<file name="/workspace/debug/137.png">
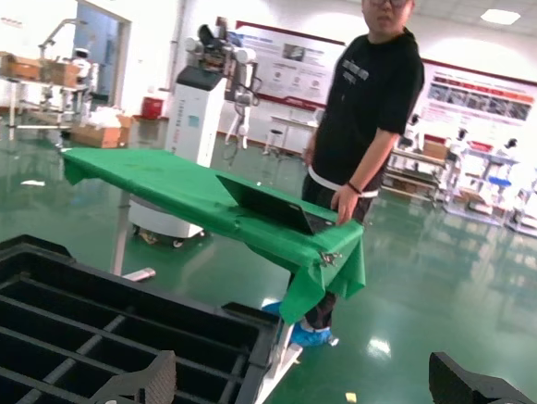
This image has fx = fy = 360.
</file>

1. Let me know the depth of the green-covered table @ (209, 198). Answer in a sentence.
The distance between the lens and the green-covered table @ (209, 198) is 1.32 meters.
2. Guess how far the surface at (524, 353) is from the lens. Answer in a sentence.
From the lens, the surface at (524, 353) is about 2.18 meters away.
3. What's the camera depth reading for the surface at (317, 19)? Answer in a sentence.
The distance between the camera and the surface at (317, 19) comes out to 6.68 meters.
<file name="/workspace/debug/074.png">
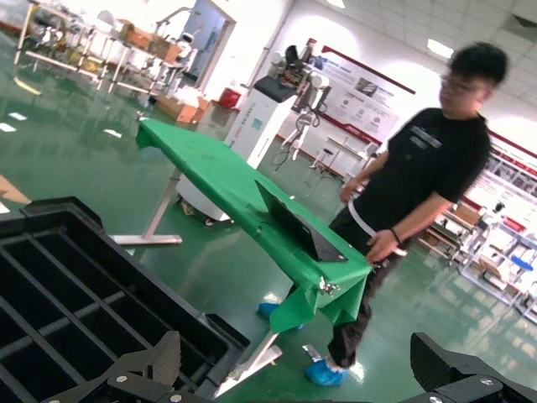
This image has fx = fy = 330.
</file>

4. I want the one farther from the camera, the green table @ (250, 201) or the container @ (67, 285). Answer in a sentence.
Seen from the camera, of the green table @ (250, 201) and the container @ (67, 285) the further one is the green table.
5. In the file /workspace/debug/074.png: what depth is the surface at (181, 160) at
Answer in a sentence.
The camera sees the surface at (181, 160) at a depth of 1.36 meters.
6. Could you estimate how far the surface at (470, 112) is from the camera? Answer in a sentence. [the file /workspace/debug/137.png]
Relative to the camera, the surface at (470, 112) sits at a depth of 6.20 meters.
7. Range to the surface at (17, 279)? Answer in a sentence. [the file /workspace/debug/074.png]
The picture puts the surface at (17, 279) at a depth of 0.36 meters.
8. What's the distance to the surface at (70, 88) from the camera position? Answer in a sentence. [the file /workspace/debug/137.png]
The camera sees the surface at (70, 88) at a depth of 4.53 meters.
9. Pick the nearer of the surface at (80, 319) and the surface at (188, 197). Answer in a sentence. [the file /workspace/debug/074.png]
Of the two, the surface at (80, 319) and the surface at (188, 197), the one nearest the camera is the surface at (80, 319).
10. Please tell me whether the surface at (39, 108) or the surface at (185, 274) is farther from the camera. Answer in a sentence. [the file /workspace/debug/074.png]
Of the two, the surface at (39, 108) and the surface at (185, 274), the farther is the surface at (39, 108).
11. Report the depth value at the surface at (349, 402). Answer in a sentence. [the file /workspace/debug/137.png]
The camera depth at the surface at (349, 402) is 1.47 meters.
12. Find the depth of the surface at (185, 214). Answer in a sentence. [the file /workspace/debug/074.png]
Looking through the camera, the surface at (185, 214) is about 2.52 meters away.
